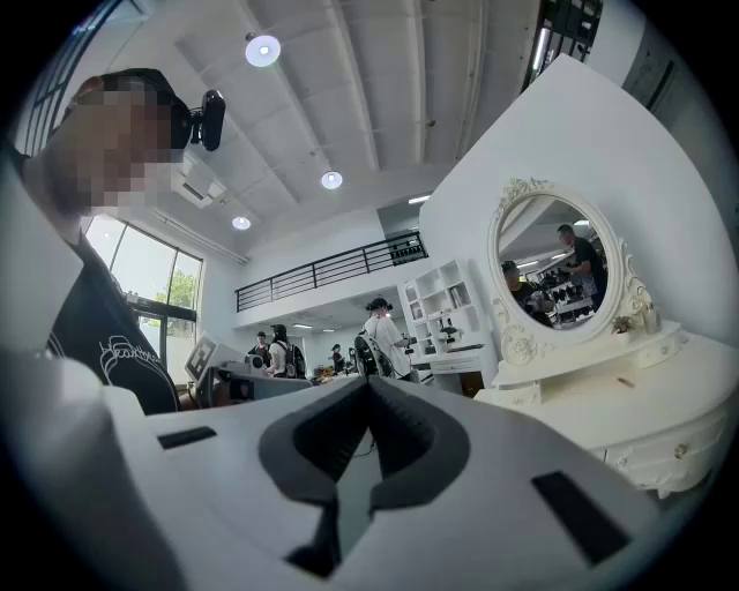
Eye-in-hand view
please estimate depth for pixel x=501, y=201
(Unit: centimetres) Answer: 61.4
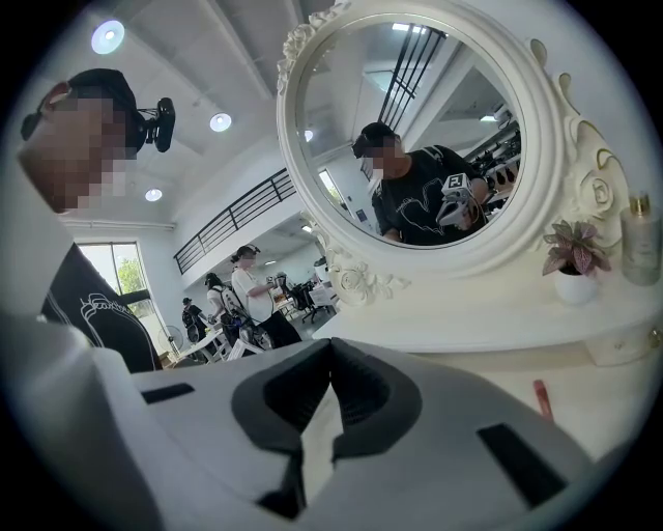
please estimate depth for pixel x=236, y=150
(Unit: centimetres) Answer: 370.3
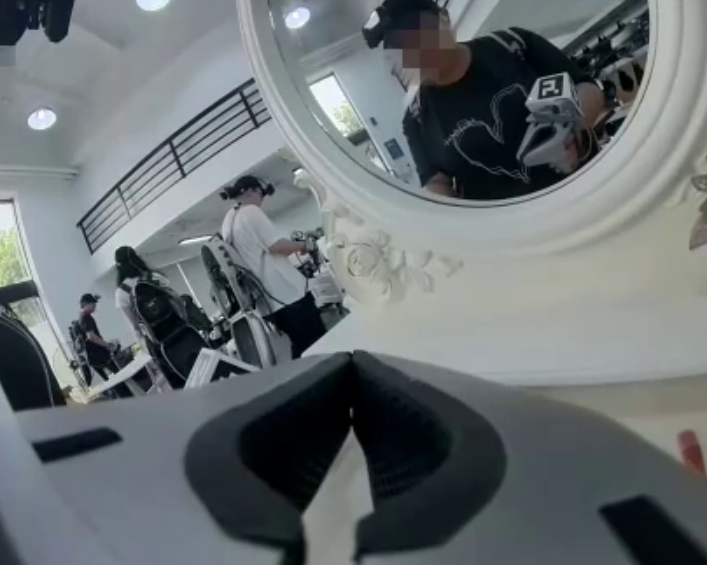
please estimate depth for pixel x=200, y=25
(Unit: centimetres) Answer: 276.0
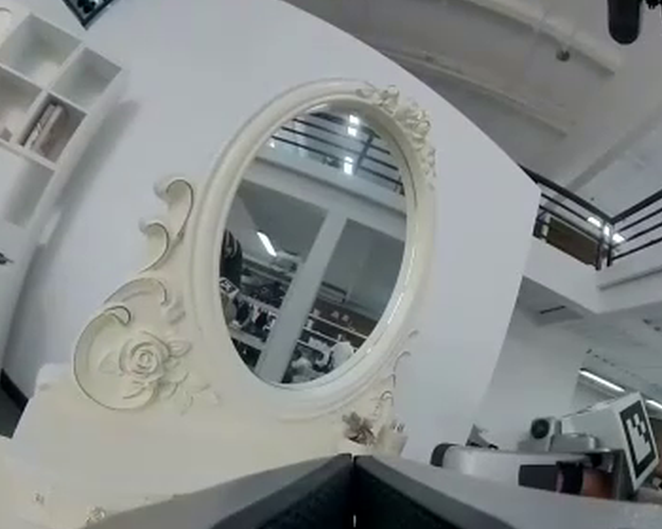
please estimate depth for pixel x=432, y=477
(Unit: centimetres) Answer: 7.3
